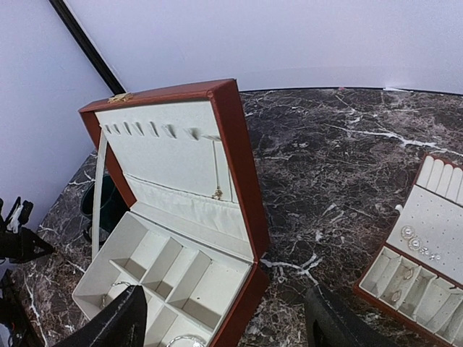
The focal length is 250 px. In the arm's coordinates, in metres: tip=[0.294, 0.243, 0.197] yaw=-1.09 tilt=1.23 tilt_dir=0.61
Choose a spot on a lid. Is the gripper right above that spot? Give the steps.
Lid: at (181, 162)
Going straight down, the gripper lands at: (289, 336)
Offset right in the picture ≈ -0.063 m
Offset up in the picture ≈ 0.148 m
Picture right, in the arm's axes = (cos(yaw), sin(yaw)) = (cos(-1.09), sin(-1.09)) = (0.462, -0.887)
Picture up, in the arm's axes = (-sin(yaw), cos(yaw)) = (0.887, 0.462)
Move = offset right · picture right + offset up · picture up = -0.063 · (0.462, -0.887) + 0.148 · (0.887, 0.462) = (0.102, 0.124) m
Goal = tip + move = (0.294, 0.243) + (0.102, 0.124) = (0.396, 0.367) m
Length of the move = √(0.102² + 0.124²) = 0.161 m
Lined up (within 0.02 m)? 0.161 ≥ 0.02, so no
